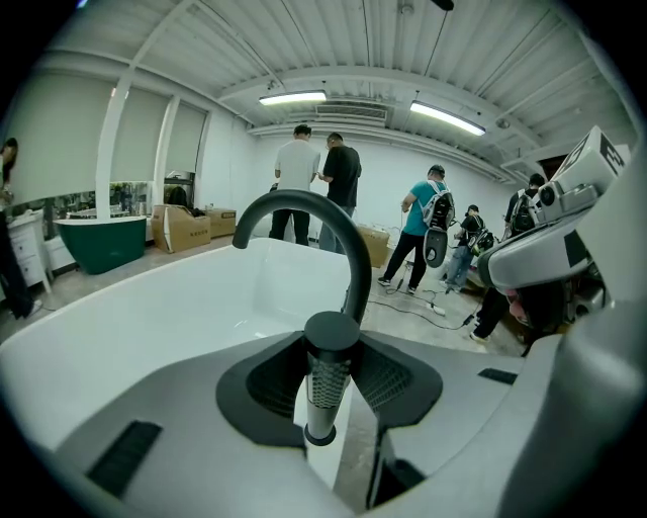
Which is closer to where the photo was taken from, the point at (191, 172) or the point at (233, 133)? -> The point at (191, 172)
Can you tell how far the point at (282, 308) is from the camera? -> 1.00 m
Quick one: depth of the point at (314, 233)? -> 3.40 m
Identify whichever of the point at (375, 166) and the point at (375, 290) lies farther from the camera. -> The point at (375, 166)
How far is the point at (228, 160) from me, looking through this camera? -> 2.67 m
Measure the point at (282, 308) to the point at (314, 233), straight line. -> 2.57 m
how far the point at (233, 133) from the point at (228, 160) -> 0.63 m
